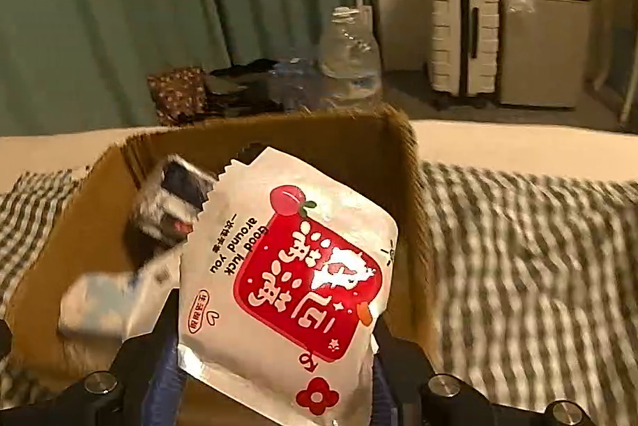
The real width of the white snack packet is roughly 5 centimeters.
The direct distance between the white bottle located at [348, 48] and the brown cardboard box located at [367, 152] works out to 129 centimeters.
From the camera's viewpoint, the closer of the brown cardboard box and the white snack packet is the white snack packet.
